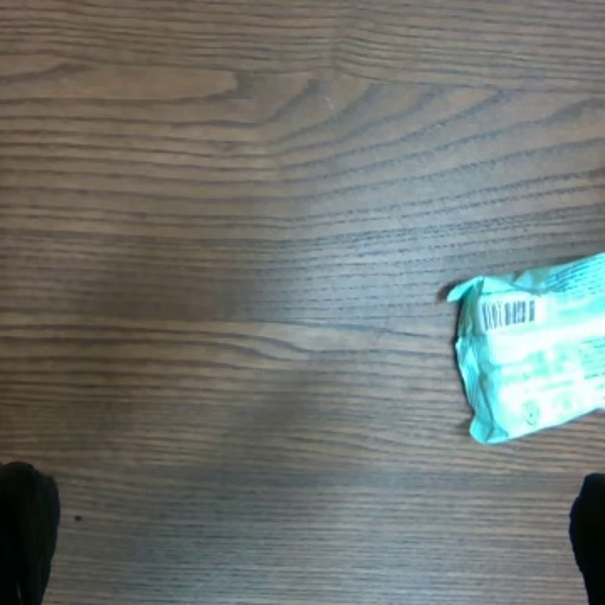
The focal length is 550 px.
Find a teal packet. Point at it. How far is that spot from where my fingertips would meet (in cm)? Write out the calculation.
Where the fingertips would meet: pixel (304, 498), depth ≈ 9.5 cm
Teal packet: pixel (555, 355), depth ≈ 24.7 cm
Ahead = object depth − fingertip depth = 24.7 − 9.5 = 15.2 cm
Right of the fingertips ≈ 11.3 cm
Down from the fingertips ≈ -1.1 cm
Straight-line distance = √(ahead² + right² + down²) = √(15.2² + 11.3² + (-1.1)²) = 19.0 cm
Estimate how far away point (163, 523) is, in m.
0.27
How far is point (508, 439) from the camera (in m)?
0.27
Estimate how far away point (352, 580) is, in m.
0.27
